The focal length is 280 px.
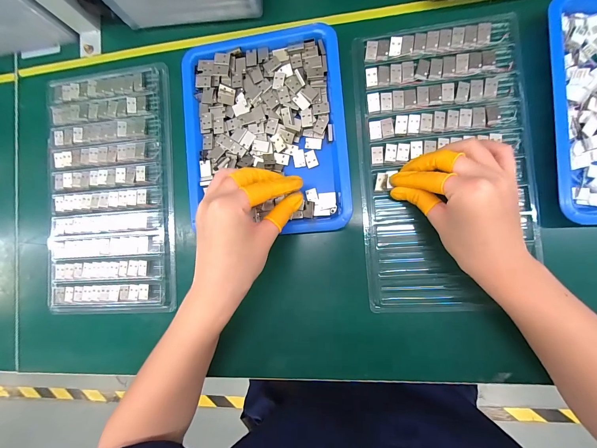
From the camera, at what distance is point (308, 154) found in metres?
0.31

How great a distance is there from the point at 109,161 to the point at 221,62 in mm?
181

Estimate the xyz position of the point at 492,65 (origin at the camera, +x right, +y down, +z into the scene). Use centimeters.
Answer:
(19.3, -15.8, 28.0)

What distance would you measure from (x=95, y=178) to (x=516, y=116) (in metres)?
0.47

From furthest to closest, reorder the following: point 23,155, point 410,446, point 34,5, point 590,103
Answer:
point 23,155
point 34,5
point 590,103
point 410,446

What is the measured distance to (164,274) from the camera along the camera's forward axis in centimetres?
32.9

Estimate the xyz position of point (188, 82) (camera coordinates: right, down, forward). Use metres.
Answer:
(-0.122, -0.158, 0.313)

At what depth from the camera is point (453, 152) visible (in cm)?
24.0

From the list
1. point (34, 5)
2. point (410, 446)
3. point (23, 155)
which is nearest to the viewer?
point (410, 446)

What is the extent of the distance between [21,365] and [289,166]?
0.43 metres

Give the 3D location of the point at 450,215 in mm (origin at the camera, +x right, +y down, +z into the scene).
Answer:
(126, -7, 233)

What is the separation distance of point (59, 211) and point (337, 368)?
1.259 feet

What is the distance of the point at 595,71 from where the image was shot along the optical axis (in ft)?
0.88

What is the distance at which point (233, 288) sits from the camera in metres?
0.22

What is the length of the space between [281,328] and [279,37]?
322mm

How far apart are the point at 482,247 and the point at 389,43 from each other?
8.92 inches

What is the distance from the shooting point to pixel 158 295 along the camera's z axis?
0.33 meters

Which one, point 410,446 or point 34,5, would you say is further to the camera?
point 34,5

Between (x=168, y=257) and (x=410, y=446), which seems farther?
(x=168, y=257)

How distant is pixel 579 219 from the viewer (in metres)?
0.25

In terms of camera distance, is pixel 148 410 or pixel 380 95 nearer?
pixel 148 410

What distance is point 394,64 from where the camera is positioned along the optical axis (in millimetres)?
296

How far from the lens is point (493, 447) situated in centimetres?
24.9
